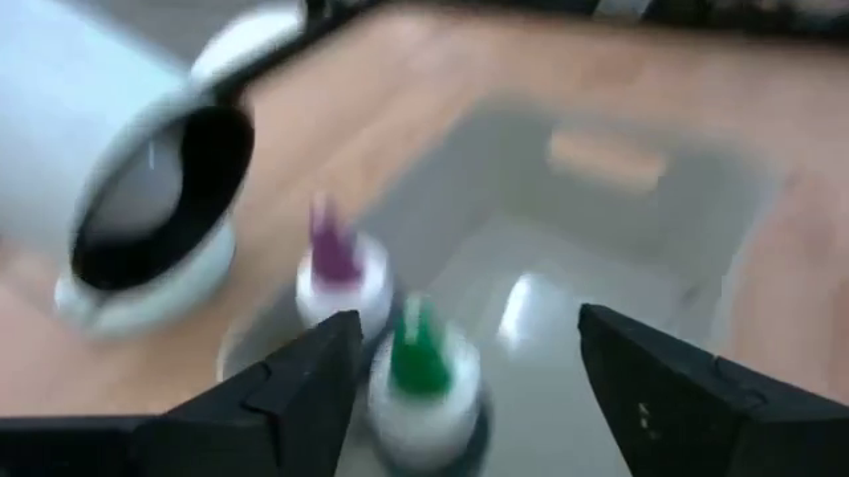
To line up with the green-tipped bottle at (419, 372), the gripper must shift left.
